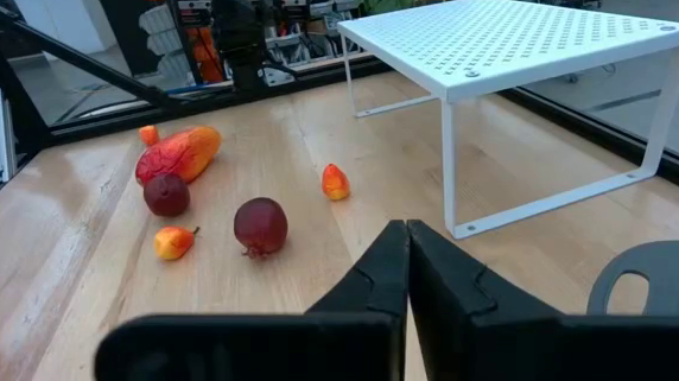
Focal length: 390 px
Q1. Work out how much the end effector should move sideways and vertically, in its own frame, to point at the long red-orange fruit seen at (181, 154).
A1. left: 223 millimetres; down: 82 millimetres

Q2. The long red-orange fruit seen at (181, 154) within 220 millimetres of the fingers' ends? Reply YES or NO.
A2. NO

